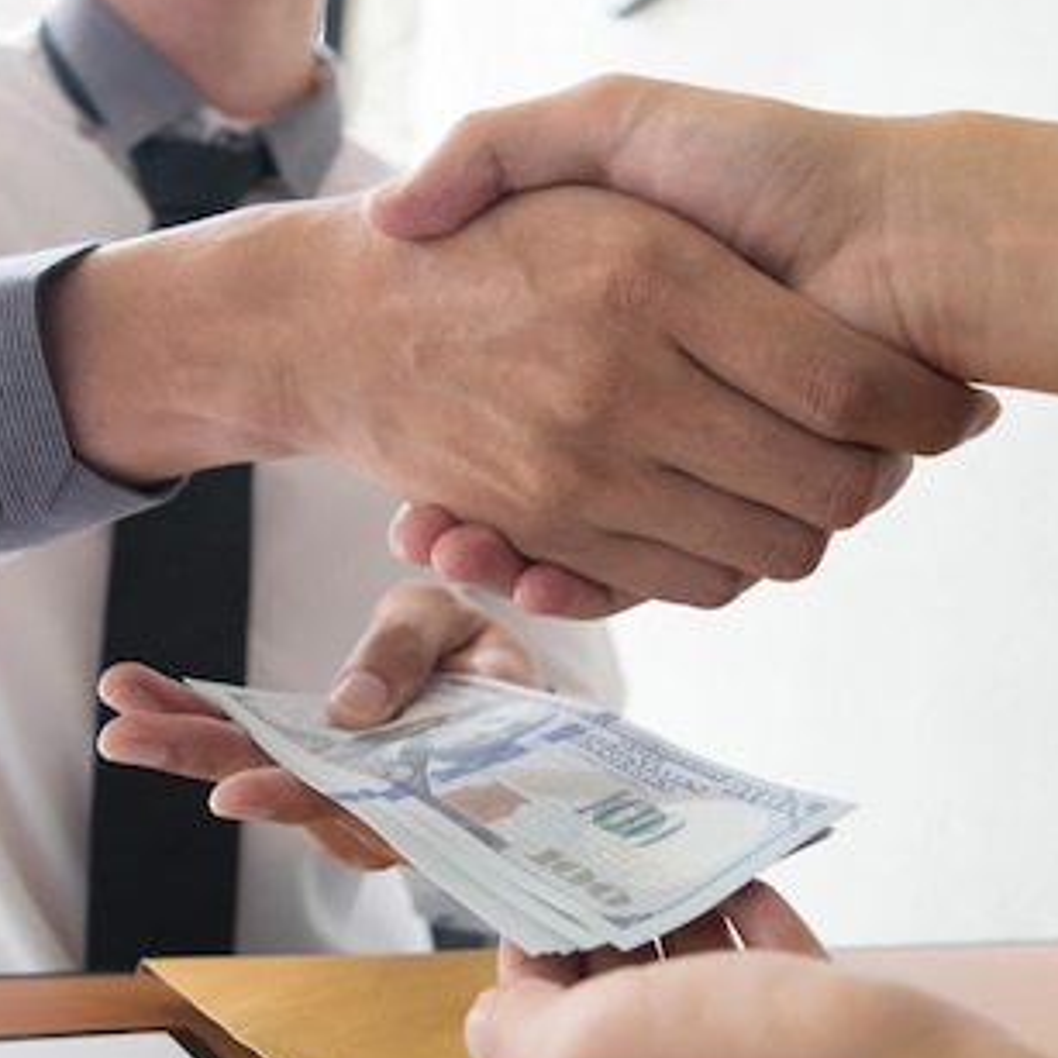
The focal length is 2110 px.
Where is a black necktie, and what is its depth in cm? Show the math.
Location: (180, 639)
Endpoints: (153, 956), (208, 143)
Size in the image = √((208 − 153)² + (956 − 143)²) = 815 px
Actual size ≈ 36.6 cm
Distance = focal length × actual size / size in the image = 2110 × 36.6 / 815 = 94.8 cm
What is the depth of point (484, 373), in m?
0.685
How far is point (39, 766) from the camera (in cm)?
94.3
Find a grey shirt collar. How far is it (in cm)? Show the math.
Location: (170, 98)
Endpoints: (46, 36), (336, 156)
Size in the image = √((336 − 46)² + (156 − 36)²) = 314 px
Actual size ≈ 15.5 cm
Distance = focal length × actual size / size in the image = 2110 × 15.5 / 314 = 104.2 cm
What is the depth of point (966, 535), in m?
1.058
